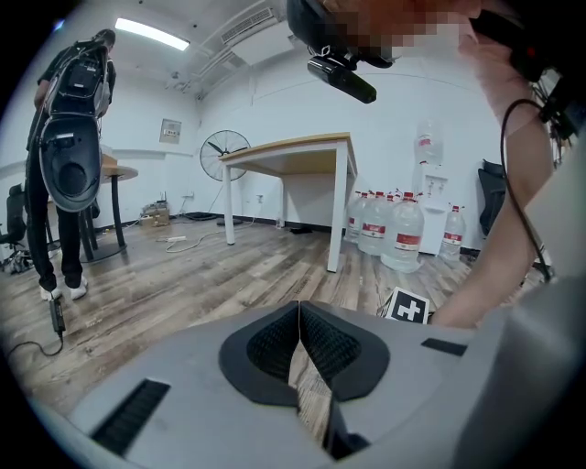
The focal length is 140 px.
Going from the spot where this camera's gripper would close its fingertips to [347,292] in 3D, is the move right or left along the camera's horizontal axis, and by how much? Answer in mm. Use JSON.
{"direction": "right", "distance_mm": 230}

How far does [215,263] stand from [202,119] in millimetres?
3581

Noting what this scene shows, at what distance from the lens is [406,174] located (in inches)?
45.98

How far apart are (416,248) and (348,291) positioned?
0.561m

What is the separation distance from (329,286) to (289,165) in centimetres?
98.9

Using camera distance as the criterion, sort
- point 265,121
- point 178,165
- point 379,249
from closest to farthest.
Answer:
point 379,249 < point 265,121 < point 178,165

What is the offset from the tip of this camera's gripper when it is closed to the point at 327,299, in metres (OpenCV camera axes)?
(0.126, 0.224, 0.443)

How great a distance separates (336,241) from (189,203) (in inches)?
136.08

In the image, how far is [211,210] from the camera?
8.534 ft

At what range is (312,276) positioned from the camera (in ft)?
2.399

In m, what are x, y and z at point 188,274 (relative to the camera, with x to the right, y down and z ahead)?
(-0.602, 0.224, 0.644)

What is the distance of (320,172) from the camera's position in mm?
1493

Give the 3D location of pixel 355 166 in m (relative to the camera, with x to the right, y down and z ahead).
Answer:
(0.519, -0.594, 1.081)

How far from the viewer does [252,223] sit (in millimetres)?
2122

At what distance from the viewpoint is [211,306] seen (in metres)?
0.459

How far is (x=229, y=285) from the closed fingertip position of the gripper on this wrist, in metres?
0.624

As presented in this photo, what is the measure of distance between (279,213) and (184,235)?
119.3 cm

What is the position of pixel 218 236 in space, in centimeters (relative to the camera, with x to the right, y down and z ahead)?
(-82.2, 2.6, 135.5)

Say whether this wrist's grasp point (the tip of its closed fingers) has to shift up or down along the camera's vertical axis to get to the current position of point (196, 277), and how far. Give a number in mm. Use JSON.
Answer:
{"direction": "down", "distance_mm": 176}

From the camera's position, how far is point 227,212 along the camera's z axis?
1.076m

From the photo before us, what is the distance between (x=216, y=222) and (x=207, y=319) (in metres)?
2.086

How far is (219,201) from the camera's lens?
245.0 cm

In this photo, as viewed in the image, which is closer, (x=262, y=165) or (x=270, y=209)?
(x=262, y=165)

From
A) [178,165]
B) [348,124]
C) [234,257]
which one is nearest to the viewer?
[234,257]

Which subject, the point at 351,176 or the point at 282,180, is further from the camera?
the point at 282,180

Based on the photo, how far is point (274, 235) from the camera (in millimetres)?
1486

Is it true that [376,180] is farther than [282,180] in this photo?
No
